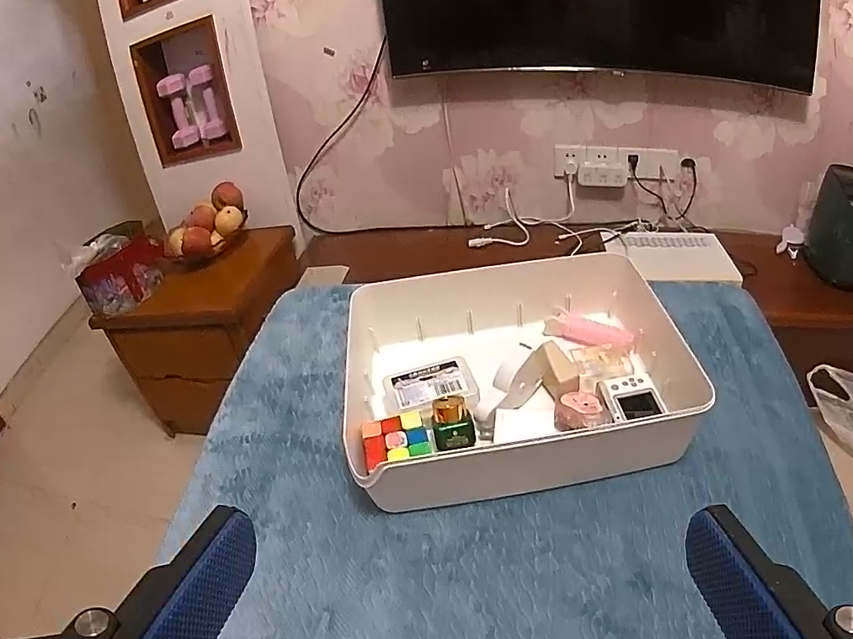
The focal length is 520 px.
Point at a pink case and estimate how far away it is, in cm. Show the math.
Pixel: (591, 330)
Opposite edges: (547, 320), (633, 344)
Apparent size = sqrt((633 - 547)^2 + (344 - 320)^2) = 89 px
True size: about 10.3 cm
Depth = focal length * true size / apparent size = 520 * 10.3 / 89 = 60.2 cm
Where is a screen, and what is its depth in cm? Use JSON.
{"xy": [635, 399], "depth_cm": 48.1}
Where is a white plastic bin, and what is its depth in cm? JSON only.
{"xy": [532, 469], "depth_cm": 41.5}
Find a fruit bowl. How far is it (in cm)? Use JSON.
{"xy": [208, 229], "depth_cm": 115.2}
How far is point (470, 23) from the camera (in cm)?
100.2
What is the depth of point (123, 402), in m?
1.532
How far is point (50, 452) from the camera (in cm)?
137.3
